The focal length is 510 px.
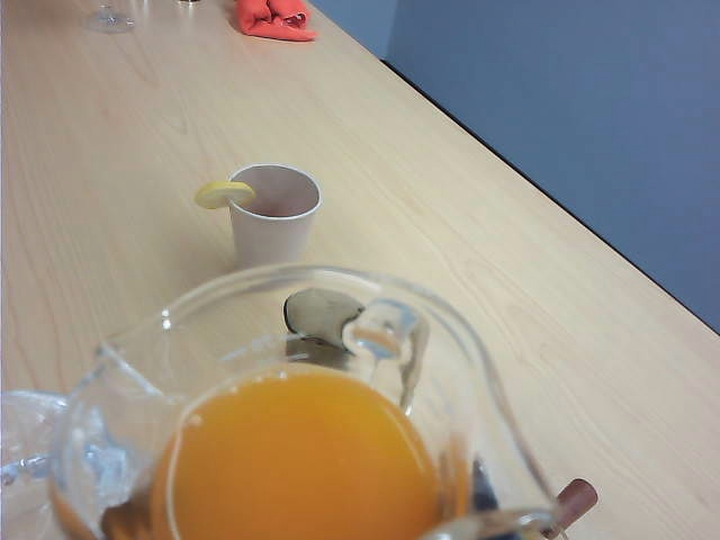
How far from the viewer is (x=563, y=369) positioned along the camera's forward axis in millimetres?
462

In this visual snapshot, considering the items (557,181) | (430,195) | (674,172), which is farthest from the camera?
(557,181)

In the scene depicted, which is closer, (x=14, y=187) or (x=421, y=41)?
(x=14, y=187)

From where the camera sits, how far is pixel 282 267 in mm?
439

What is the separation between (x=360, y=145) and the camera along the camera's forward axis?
667 millimetres

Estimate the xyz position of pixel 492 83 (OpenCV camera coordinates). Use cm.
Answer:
(49.0, -72.0, 200.2)

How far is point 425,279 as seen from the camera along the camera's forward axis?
0.510 metres

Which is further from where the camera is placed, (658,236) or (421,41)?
(421,41)

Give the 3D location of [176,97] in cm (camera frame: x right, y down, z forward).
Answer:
(-24.4, -21.9, 66.0)

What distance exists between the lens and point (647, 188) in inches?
62.06

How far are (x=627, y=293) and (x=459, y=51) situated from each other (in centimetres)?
180.9

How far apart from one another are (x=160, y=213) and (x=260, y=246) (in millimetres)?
152

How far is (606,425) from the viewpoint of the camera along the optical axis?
42.7 centimetres

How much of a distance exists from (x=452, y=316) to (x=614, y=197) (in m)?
1.433

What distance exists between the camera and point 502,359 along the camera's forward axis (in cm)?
45.7

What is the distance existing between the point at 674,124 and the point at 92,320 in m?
1.572

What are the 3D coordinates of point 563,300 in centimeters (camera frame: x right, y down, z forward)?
(20.3, 3.4, 52.9)

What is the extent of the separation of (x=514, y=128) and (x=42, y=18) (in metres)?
1.612

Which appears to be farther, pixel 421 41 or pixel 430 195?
pixel 421 41

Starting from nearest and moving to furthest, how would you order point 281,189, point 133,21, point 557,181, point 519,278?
1. point 281,189
2. point 519,278
3. point 133,21
4. point 557,181

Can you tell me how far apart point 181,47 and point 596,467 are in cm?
75.5

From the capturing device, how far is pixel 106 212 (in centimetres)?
48.7

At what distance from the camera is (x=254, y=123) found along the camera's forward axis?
65.4 cm
